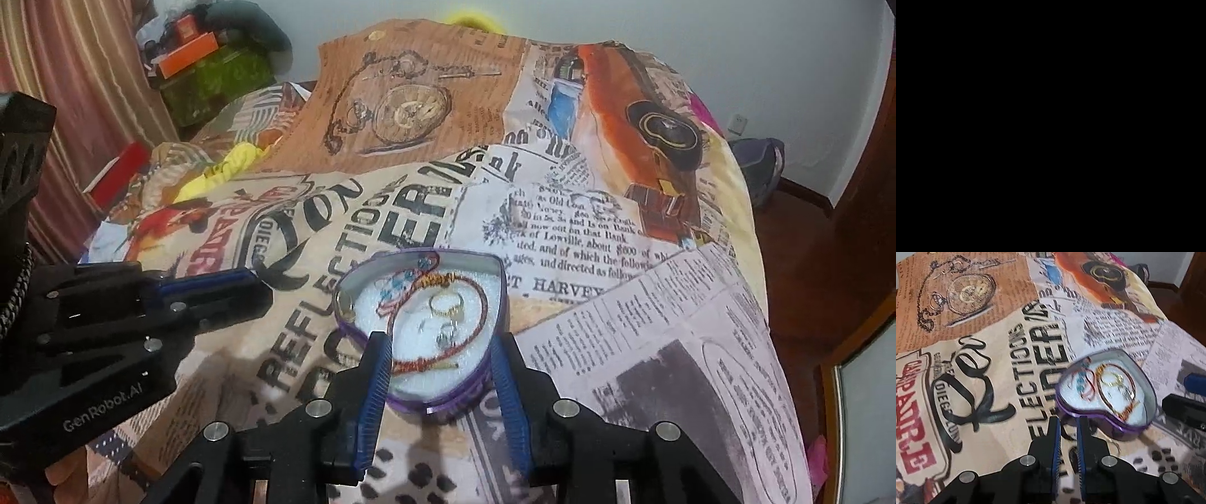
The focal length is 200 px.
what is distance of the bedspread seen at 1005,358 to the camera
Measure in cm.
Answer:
22.6 centimeters
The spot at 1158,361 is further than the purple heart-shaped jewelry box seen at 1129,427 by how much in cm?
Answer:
9.1 centimeters
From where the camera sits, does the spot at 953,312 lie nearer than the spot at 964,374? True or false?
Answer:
false
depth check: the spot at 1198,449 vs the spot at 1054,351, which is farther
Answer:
the spot at 1054,351
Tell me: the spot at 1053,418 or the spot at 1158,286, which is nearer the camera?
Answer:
the spot at 1053,418
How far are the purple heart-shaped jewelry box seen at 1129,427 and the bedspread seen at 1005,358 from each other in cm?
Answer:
15.3 centimeters
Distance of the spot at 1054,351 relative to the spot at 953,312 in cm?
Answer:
30.5 centimeters
